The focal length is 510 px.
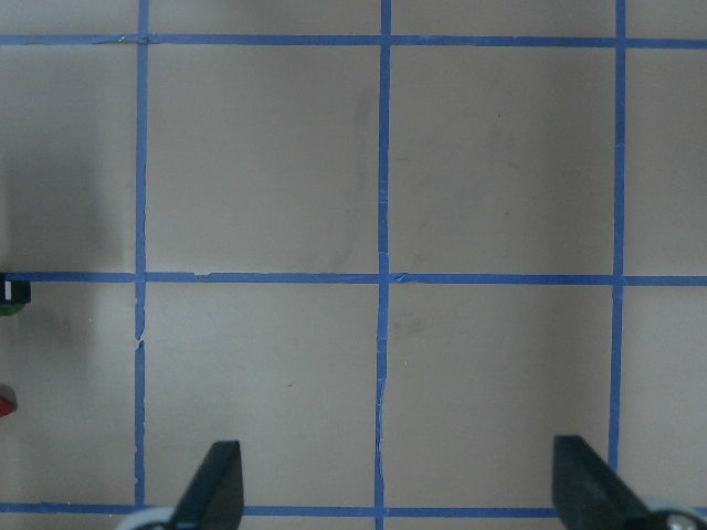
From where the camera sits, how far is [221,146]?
0.51 metres

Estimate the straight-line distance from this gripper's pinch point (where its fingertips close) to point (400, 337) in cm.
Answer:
35.8

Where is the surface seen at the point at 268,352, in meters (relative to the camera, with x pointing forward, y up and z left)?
(0.517, -0.087, 0.087)

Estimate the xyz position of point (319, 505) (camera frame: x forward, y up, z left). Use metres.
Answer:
(0.521, -0.243, 0.036)

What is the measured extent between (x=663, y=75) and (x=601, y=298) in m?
0.23

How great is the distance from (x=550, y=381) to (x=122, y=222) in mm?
460

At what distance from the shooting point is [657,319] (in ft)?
1.69

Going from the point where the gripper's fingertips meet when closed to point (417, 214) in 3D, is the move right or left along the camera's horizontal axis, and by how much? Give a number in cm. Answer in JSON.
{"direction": "right", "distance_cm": 5.0}

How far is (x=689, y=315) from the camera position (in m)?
0.52

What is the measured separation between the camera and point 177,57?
0.51 m

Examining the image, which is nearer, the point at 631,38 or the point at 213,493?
the point at 213,493

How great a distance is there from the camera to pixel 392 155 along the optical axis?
1.679 feet

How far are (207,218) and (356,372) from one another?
216 millimetres

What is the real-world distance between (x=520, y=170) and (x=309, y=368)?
0.29 meters

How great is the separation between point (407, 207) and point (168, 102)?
0.26 m

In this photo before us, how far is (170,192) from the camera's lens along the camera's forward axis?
1.679ft

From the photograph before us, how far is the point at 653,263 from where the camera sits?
20.27 inches

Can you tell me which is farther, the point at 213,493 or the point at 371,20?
the point at 371,20

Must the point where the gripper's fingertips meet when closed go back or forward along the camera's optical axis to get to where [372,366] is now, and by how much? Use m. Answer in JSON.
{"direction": "forward", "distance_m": 0.357}

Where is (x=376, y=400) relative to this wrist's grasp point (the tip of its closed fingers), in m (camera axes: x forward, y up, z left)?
(0.358, -0.077, -0.009)

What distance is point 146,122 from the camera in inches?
20.08

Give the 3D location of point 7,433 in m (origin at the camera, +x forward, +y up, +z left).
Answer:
(0.517, -0.169, 0.353)

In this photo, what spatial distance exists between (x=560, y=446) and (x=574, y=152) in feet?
1.44

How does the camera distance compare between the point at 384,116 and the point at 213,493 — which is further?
the point at 384,116

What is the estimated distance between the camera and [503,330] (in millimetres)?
517
